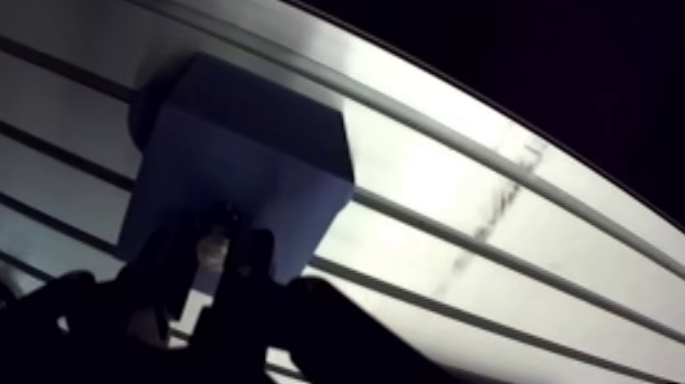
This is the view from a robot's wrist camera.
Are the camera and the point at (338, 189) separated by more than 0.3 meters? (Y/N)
N

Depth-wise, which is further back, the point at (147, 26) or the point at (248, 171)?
The point at (147, 26)

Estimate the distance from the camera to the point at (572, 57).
0.960 meters

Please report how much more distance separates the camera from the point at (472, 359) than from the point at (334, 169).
0.154 meters

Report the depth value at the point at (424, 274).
0.291 meters

